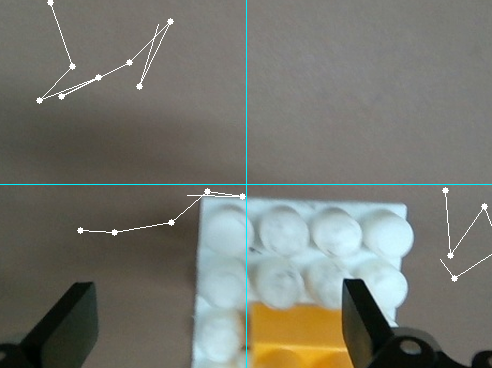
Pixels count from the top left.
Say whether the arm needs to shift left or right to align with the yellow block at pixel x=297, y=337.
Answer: right
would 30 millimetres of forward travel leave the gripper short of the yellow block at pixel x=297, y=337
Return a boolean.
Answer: true
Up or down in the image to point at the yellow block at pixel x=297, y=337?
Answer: down
